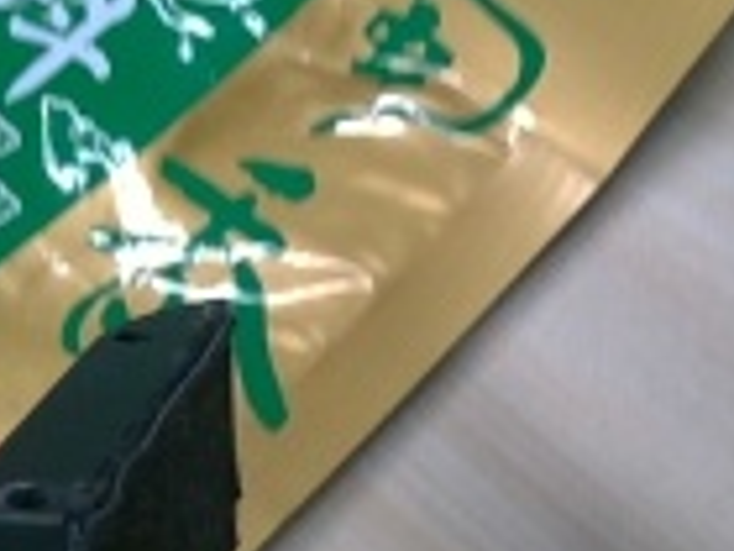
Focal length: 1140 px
Q: Point [542, 537] — depth? Tell me briefly.
A: That's 15.1 cm.
Q: please estimate depth for point [311, 469]
Tell me briefly.
A: Roughly 15.7 cm.
Q: Can you tell how far point [563, 516] is from the camera? Tell me briefly.
A: Approximately 15.2 cm.
Q: Estimate the camera's range to point [605, 60]. Tell me briefly.
A: Somewhere near 17.1 cm.
Q: What distance separates point [463, 354] from the camera? Tell me briefly.
A: Close to 16.3 cm.
Q: please estimate depth for point [259, 170]
Tell me briefly.
A: Its depth is about 17.4 cm.
